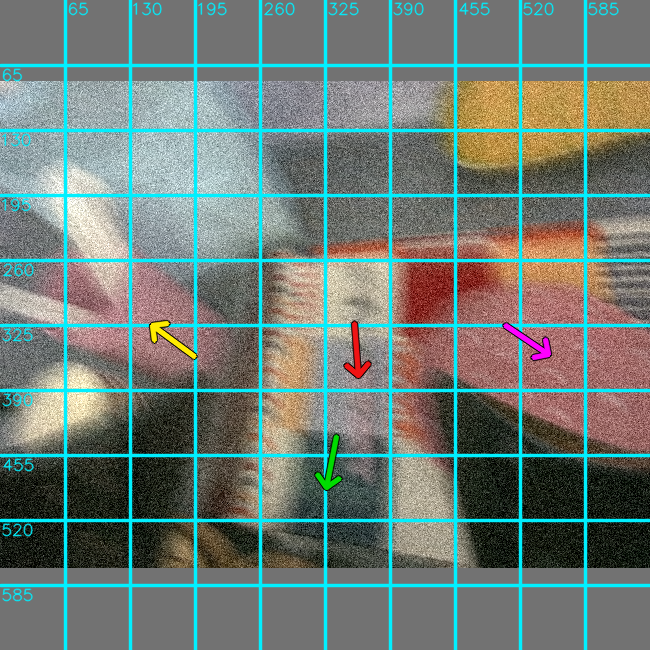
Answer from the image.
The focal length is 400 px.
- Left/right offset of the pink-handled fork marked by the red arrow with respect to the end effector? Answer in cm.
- right: 3.8 cm
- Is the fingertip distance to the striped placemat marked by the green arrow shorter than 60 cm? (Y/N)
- Y
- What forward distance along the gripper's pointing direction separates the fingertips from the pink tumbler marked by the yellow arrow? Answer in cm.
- around 16.0 cm
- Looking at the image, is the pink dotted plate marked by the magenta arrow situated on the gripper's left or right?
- right
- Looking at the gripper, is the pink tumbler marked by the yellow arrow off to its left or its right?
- left
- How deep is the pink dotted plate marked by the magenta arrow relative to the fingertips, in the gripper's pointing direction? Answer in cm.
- around 11.6 cm
